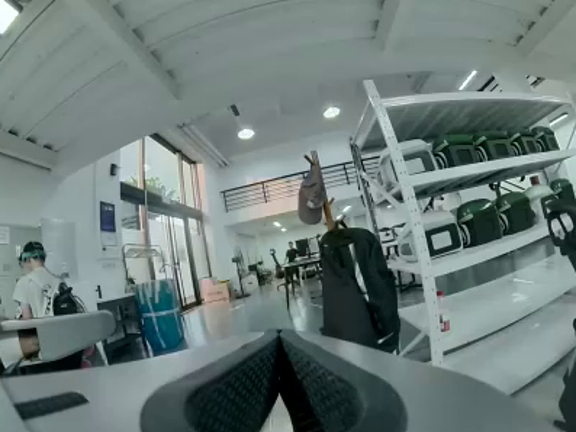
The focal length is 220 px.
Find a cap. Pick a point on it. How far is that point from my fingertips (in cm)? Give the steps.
Where the fingertips would meet: pixel (266, 326), depth ≈ 10.7 cm
Cap: pixel (312, 194), depth ≈ 99.6 cm
Forward = object depth - fingertip depth = 99.6 - 10.7 = 88.9 cm
Right of the fingertips ≈ 15.6 cm
Down from the fingertips ≈ -18.6 cm
Distance = √(forward² + right² + down²) = √(88.9² + 15.6² + (-18.6)²) = 92.2 cm
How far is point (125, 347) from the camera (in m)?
2.452
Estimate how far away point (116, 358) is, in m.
2.065
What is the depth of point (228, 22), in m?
1.265
